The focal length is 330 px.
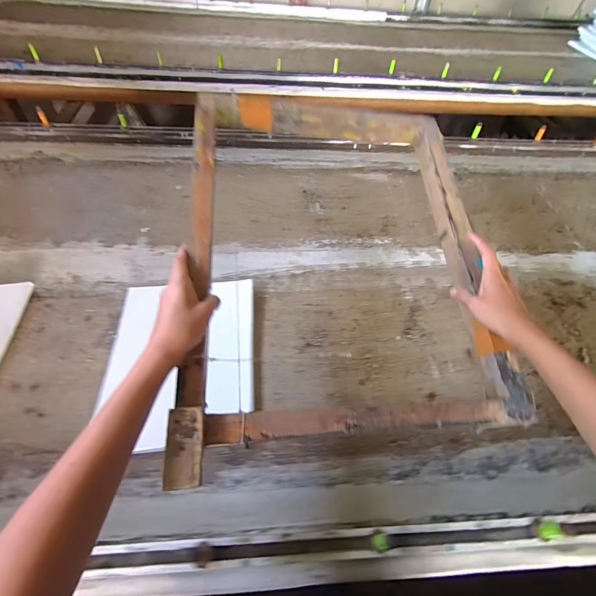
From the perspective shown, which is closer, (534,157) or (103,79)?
(534,157)

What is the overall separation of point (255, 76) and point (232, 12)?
83.2 cm

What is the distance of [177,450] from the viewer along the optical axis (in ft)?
0.991

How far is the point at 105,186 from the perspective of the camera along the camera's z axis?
771 millimetres

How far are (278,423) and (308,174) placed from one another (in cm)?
66.3

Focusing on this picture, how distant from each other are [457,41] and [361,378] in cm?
187.1

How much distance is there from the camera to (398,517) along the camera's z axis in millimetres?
413

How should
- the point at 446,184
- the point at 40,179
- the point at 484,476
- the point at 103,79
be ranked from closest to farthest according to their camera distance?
1. the point at 484,476
2. the point at 446,184
3. the point at 40,179
4. the point at 103,79

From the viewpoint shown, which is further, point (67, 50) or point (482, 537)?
point (67, 50)

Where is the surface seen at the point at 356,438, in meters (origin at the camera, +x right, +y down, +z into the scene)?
(0.081, 0.195, 0.464)

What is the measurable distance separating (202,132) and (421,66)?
1339 millimetres

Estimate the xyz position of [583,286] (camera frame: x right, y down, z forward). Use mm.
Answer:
(566, -24, 661)

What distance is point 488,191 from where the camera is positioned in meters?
0.844

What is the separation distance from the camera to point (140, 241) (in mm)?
668

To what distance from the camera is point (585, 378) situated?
30.9 centimetres

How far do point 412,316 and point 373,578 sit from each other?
14.86 inches

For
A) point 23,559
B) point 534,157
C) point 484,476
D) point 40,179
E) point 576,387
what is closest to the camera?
point 23,559

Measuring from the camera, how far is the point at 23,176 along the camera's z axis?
78.5 cm

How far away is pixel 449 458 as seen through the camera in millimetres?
455

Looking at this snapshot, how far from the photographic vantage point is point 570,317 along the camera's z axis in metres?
0.609

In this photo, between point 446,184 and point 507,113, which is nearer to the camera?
point 446,184

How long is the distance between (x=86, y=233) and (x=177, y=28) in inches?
52.57

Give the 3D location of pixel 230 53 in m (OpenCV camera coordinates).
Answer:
(-0.265, -0.959, 1.306)
